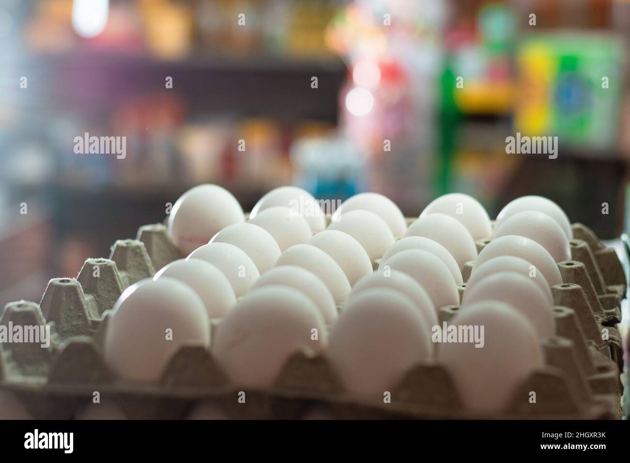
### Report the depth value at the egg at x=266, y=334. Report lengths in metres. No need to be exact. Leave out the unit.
0.49

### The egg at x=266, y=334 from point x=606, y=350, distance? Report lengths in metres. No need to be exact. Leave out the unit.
0.15

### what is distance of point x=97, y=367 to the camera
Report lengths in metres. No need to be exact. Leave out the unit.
0.49

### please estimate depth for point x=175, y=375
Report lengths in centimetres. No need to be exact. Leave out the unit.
49

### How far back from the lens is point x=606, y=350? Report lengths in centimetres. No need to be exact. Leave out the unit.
52

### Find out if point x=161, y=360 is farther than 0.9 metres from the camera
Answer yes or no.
No.

